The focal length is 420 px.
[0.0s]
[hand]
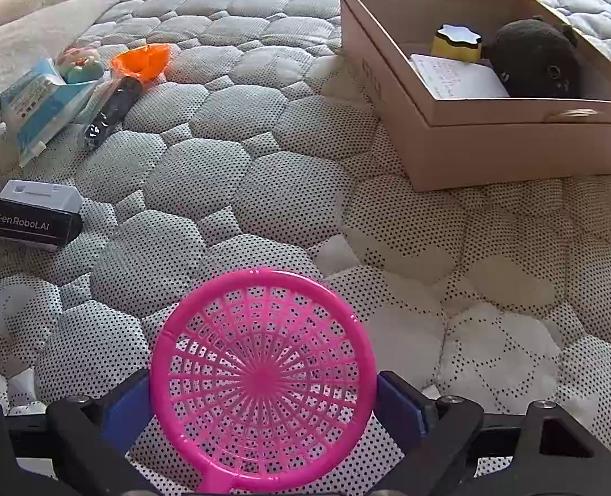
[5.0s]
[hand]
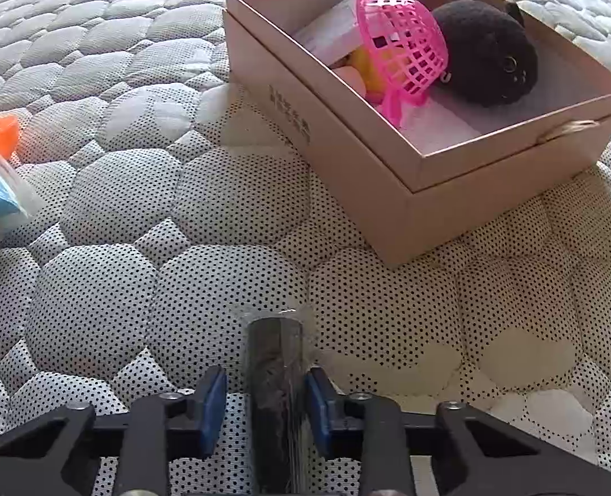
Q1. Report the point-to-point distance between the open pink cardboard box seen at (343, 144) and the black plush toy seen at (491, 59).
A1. approx. 13.1 cm

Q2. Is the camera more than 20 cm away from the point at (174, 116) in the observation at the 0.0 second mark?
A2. yes

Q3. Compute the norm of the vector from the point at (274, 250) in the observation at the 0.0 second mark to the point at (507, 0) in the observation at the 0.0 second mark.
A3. approx. 33.7 cm

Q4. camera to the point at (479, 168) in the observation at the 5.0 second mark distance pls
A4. approx. 16.0 cm

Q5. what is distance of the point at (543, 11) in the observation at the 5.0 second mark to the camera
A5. approx. 36.4 cm

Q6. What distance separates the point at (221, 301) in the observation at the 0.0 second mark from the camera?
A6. approx. 13.2 cm

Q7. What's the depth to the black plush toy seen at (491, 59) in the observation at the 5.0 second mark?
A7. approx. 22.5 cm

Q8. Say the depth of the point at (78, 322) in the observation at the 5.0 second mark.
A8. approx. 17.4 cm

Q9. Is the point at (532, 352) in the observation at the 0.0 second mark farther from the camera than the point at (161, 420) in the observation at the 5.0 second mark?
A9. yes

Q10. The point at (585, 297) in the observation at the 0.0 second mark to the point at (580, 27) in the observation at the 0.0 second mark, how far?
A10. approx. 42.0 cm

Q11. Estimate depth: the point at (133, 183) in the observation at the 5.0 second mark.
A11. approx. 22.1 cm

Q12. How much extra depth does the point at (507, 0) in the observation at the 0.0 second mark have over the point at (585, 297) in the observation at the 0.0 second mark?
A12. approx. 11.9 cm

